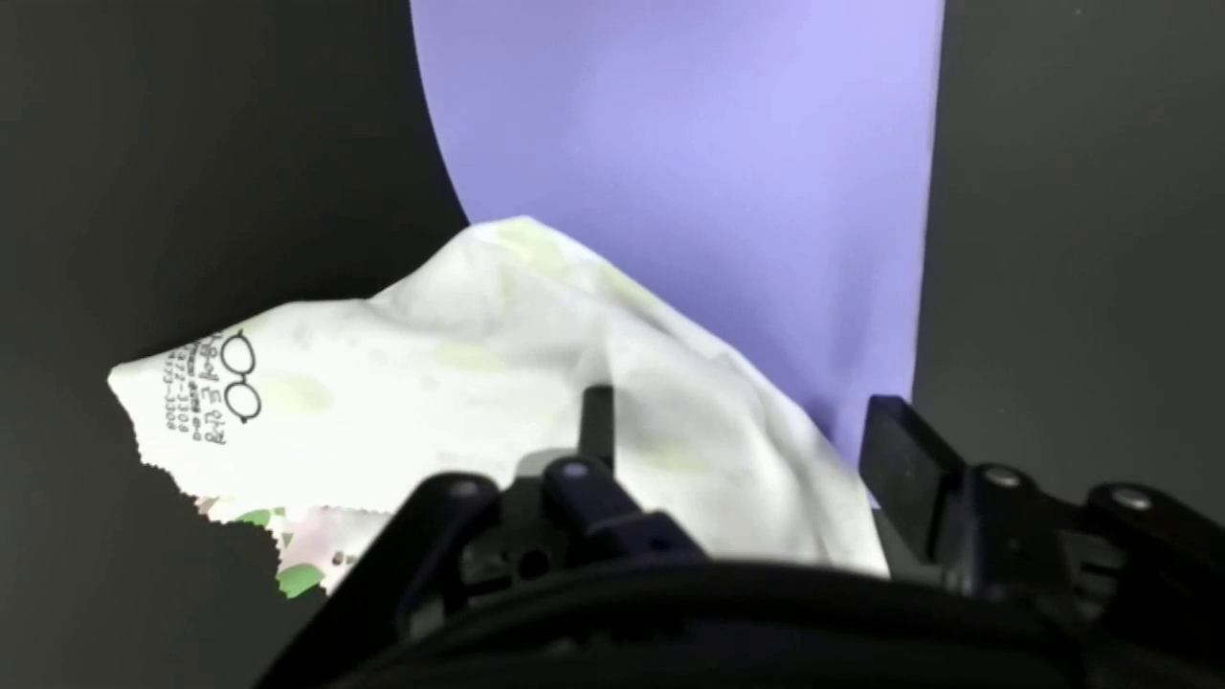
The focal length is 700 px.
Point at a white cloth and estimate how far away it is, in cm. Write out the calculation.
Location: (342, 398)
Edge pixels: (126, 410), (782, 394)
Span in pixels = sqrt((782 - 126)^2 + (410 - 394)^2) = 656 px
True span ≈ 16.8 cm
Depth = focal length * true span / span in pixels = 700 * 16.8 / 656 = 17.9 cm
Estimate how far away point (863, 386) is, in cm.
18.5
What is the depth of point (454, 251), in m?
0.169
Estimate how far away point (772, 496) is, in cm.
16.4
